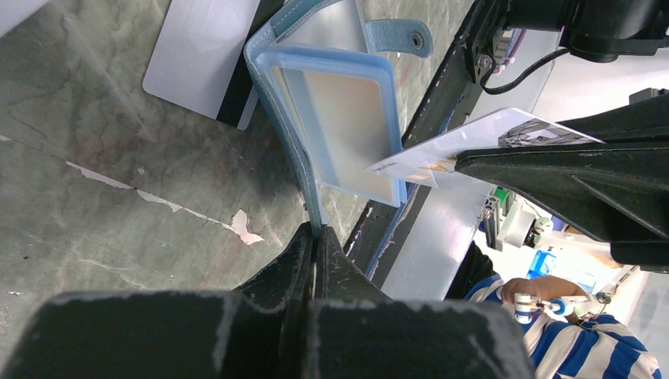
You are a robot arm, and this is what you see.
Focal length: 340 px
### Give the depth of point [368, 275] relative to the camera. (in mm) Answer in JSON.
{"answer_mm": 358}

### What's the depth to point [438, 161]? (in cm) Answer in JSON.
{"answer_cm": 14.2}

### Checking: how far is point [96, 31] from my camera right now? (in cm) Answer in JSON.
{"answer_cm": 11.2}

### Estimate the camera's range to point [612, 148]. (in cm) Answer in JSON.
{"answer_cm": 10.6}

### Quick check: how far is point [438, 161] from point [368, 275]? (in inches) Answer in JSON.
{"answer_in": 9.4}

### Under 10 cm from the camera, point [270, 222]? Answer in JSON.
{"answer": false}

